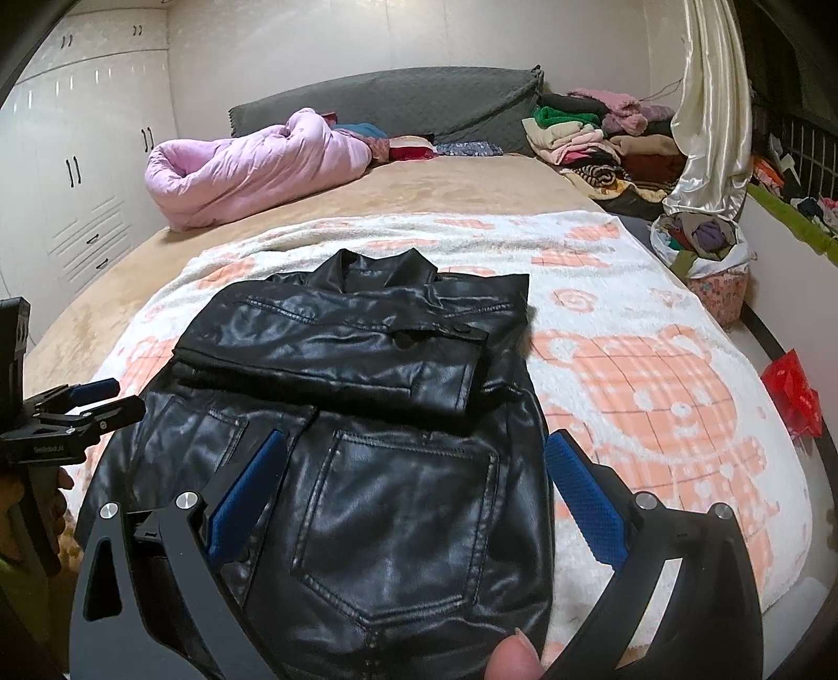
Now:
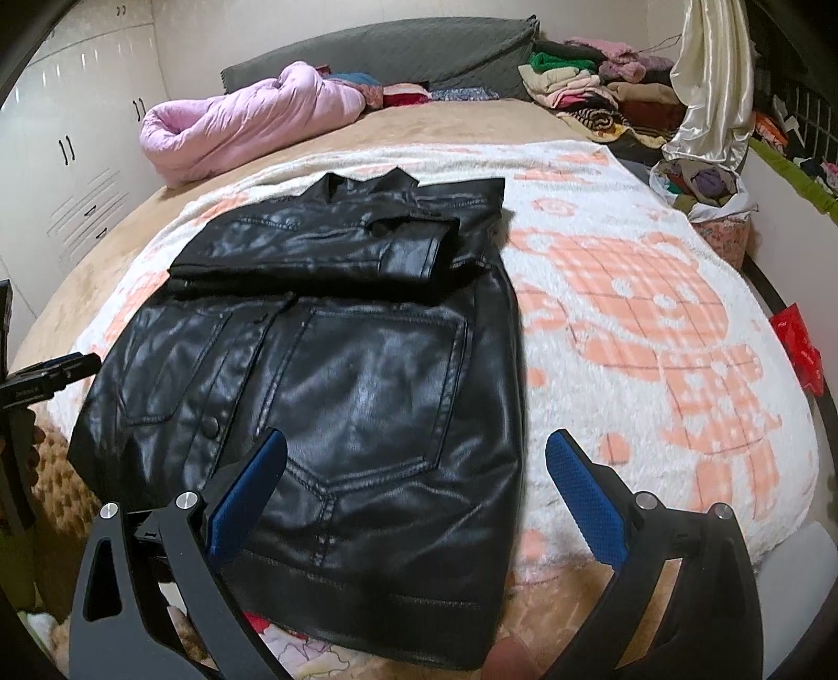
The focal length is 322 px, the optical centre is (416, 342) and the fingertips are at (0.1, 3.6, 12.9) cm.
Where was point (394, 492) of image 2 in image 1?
[436, 625]
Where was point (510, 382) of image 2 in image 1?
[543, 523]
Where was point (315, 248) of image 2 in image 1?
[335, 355]
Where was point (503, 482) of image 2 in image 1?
[535, 615]
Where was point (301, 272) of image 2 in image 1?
[323, 388]
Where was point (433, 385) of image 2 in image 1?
[468, 524]
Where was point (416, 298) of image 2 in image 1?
[447, 427]
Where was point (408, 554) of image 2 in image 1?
[452, 674]
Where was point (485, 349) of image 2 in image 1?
[520, 490]
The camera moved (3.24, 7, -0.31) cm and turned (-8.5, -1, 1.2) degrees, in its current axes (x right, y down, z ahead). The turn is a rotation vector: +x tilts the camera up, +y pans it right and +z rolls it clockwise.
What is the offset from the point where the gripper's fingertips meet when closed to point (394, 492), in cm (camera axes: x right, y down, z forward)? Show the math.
Same point in image 1: (436, 625)
Lens distortion: too large to triangulate
Depth ≈ 17.4 cm
Right of the camera ≈ -1.3 cm
Down from the camera ≈ 8.8 cm
Offset = (right, down, depth) - fingertips = (-1.3, 8.8, 17.4) - (0.1, 3.6, 12.9) = (-1.4, 5.2, 4.5) cm
Between the fingers? no
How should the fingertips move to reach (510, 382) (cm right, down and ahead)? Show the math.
Same point in image 1: (543, 523)
Lens distortion: too large to triangulate
Depth ≈ 20.1 cm
Right of the camera ≈ 6.1 cm
Down from the camera ≈ 2.6 cm
Offset = (right, down, depth) - fingertips = (6.1, 2.6, 20.1) - (0.1, 3.6, 12.9) = (6.0, -1.0, 7.2) cm
Between the fingers? no
